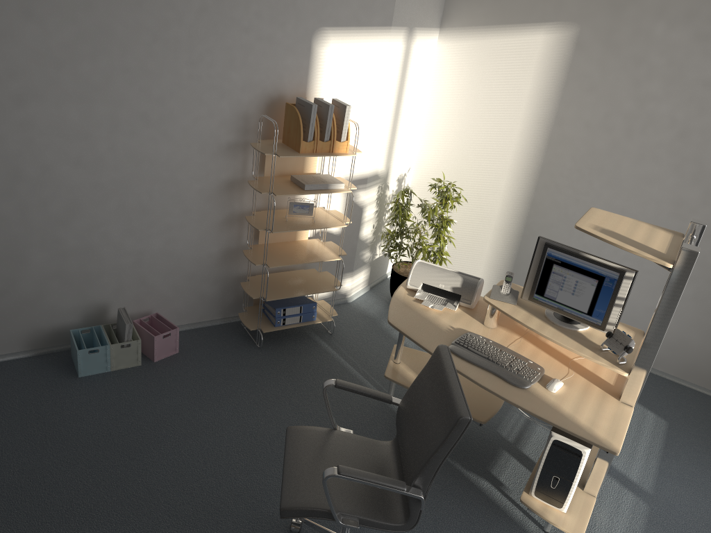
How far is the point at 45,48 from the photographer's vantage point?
3.19 metres

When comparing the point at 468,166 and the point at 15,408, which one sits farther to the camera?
the point at 468,166

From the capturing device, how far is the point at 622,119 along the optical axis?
14.3 feet

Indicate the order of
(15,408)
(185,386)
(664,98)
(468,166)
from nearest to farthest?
(15,408), (185,386), (664,98), (468,166)

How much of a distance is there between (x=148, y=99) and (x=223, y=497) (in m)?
2.24

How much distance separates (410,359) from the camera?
3.91 meters

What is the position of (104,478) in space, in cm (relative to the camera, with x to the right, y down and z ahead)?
(-125, 105, 306)

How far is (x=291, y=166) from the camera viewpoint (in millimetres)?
4177

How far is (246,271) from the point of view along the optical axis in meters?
4.44

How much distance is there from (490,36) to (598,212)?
203 cm

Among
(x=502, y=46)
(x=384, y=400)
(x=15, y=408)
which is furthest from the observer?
(x=502, y=46)

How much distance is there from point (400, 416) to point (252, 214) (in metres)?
1.94

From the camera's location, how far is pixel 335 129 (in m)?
3.89

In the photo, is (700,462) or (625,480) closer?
(625,480)

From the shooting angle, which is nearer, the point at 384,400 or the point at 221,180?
the point at 384,400

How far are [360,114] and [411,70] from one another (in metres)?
0.64

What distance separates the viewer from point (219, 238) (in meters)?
4.21

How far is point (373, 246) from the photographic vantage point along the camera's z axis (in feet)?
16.9

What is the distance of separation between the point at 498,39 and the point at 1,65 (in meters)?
3.31

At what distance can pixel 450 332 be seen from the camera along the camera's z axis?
338 cm

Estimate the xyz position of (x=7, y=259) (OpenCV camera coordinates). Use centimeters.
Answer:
(-200, -4, 354)

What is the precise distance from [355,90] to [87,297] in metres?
2.24

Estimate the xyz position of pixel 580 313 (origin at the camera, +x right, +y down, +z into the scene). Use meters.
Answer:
(1.19, 0.25, 3.24)
